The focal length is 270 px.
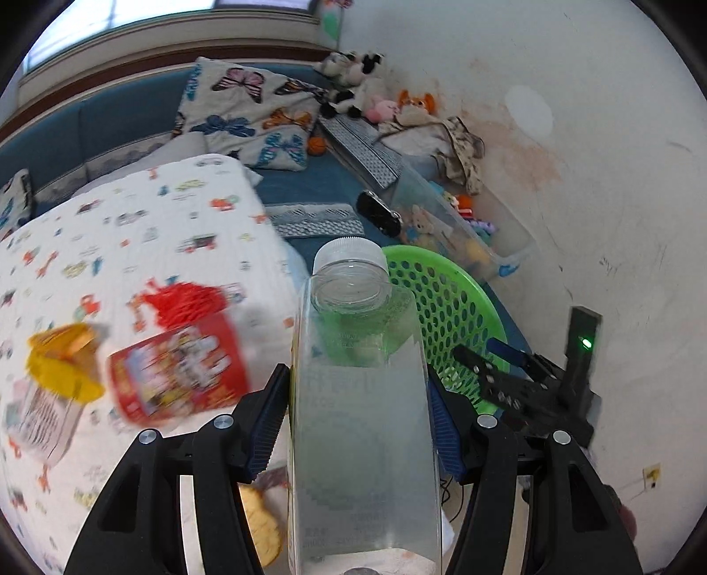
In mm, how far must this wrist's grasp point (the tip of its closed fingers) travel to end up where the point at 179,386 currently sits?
118

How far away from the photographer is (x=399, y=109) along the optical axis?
0.869 m

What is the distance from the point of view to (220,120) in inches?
29.59

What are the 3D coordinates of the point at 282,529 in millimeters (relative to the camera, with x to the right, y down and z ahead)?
(-60, 195, 166)

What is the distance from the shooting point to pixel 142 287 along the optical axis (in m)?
0.246

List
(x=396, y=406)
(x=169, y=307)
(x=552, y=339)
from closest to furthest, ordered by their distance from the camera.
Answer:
(x=396, y=406) → (x=169, y=307) → (x=552, y=339)

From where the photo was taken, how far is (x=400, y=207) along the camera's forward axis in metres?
0.815

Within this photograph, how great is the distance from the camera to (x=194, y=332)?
0.167m

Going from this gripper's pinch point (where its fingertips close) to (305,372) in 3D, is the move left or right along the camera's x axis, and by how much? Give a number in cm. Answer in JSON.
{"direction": "left", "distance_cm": 1.8}

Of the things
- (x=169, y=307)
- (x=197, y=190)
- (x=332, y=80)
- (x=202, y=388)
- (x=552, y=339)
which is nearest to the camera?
(x=202, y=388)

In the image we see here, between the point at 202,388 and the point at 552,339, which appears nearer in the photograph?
the point at 202,388

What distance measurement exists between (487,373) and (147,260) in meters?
0.393

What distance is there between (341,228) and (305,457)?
78.5 cm

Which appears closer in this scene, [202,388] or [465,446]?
[465,446]

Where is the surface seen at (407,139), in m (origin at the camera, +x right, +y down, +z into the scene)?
(0.194, -0.573, 0.832)

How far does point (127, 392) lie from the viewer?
0.126 meters

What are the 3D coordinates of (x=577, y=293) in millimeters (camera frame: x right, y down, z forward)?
(706, -25, 643)

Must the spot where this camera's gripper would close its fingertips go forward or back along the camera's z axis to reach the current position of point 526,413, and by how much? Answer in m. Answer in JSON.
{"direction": "forward", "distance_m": 0.038}

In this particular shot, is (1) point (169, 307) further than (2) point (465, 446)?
Yes

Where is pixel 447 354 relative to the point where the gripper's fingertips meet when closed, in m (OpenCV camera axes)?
(0.166, 0.060, 0.323)

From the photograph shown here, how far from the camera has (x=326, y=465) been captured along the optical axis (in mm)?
78

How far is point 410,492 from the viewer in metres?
0.073

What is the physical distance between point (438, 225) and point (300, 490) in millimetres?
737

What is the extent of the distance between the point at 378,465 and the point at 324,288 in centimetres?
8.3

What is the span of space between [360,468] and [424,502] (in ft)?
0.085

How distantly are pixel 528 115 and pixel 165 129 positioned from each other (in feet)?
4.255

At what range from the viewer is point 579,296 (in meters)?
0.637
